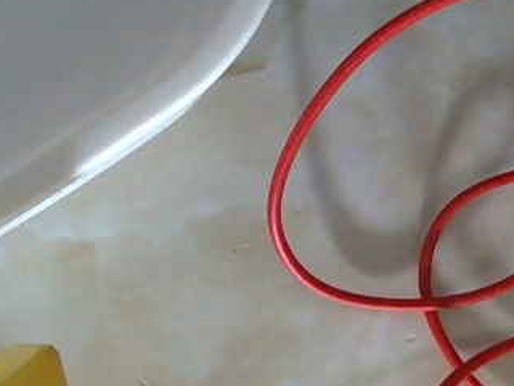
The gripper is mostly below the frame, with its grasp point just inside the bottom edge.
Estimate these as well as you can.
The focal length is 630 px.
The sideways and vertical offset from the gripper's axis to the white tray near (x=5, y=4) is 3.2 inches left and 1.4 inches up.
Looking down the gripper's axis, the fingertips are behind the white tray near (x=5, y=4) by 3.7 inches.
